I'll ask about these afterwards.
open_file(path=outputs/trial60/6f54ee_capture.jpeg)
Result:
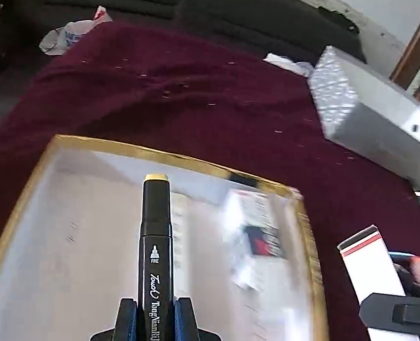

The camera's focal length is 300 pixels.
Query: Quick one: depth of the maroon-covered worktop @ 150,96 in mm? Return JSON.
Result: {"answer_mm": 366}
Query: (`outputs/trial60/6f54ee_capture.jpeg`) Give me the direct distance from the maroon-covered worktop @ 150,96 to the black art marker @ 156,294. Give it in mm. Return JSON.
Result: {"answer_mm": 302}
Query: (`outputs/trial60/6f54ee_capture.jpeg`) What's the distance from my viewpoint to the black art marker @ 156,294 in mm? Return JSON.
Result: {"answer_mm": 103}
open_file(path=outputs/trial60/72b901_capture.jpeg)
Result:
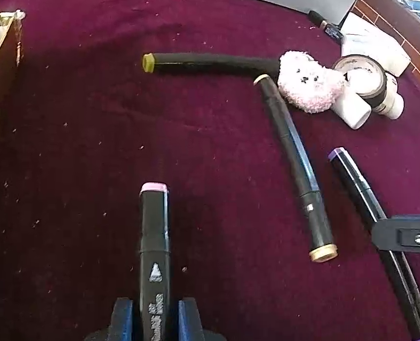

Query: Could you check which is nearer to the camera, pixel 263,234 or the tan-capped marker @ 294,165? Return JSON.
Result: {"answer": "pixel 263,234"}
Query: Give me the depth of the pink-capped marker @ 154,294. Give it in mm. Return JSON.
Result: {"answer_mm": 102}
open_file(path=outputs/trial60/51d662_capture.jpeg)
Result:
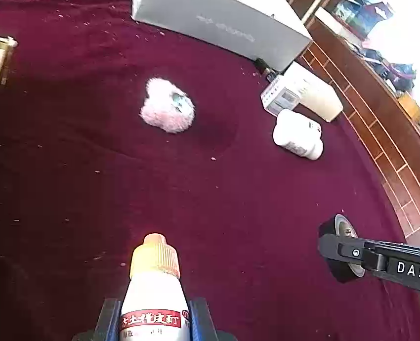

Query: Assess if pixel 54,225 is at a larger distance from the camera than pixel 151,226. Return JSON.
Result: {"answer": false}
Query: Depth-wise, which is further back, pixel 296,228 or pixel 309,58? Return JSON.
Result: {"answer": "pixel 309,58"}
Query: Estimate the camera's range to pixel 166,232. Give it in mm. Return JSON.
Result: {"answer_mm": 206}
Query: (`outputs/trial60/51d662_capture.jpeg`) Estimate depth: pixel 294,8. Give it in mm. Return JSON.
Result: {"answer_mm": 1479}
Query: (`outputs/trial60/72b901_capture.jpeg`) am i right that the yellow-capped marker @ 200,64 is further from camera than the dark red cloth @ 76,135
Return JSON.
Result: {"answer": true}
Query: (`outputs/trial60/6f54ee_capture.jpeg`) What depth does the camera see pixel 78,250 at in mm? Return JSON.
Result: {"answer_mm": 204}
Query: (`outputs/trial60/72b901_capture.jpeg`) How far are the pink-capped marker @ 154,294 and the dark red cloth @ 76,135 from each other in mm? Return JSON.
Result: {"answer_mm": 104}
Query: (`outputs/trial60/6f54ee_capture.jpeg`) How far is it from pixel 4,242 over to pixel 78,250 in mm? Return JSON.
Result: {"answer_mm": 63}
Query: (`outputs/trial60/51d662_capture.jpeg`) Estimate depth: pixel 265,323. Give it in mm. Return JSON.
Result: {"answer_mm": 200}
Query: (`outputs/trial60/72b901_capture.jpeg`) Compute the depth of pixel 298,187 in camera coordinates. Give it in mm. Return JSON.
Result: {"answer_mm": 174}
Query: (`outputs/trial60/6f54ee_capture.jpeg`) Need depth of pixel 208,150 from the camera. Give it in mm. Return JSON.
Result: {"answer_mm": 347}
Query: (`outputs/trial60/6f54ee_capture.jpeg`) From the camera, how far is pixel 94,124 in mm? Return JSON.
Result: {"answer_mm": 297}
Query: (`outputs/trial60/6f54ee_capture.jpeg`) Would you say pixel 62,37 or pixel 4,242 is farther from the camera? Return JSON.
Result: {"answer": "pixel 62,37"}
